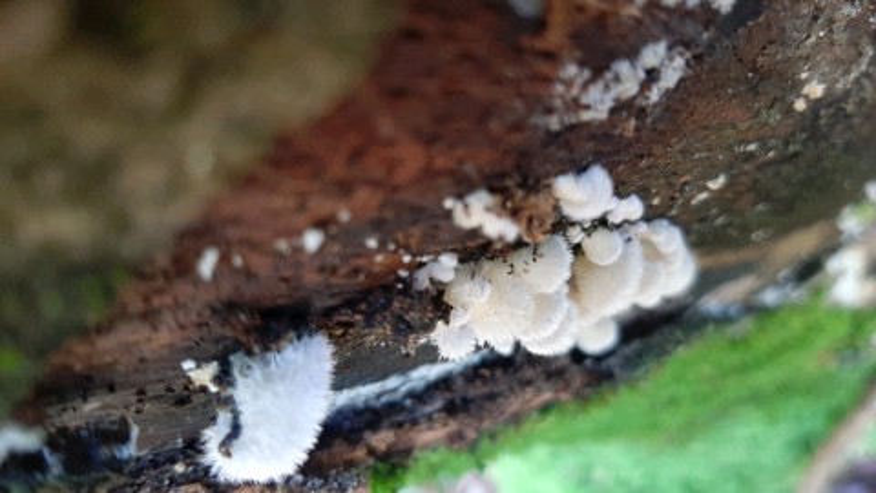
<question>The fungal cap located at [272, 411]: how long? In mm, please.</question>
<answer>14 mm</answer>
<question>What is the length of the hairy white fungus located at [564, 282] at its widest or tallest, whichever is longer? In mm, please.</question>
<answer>25 mm</answer>
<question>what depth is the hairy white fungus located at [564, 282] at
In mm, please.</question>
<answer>130 mm</answer>
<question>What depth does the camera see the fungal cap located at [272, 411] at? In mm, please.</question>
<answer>111 mm</answer>
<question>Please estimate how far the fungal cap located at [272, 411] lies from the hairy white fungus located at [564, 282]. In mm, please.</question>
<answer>33 mm</answer>
